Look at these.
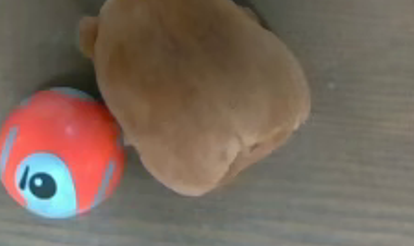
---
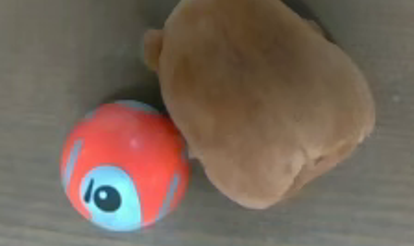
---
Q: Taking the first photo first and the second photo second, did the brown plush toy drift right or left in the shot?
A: right
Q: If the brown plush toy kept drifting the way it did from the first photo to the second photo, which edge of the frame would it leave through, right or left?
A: right
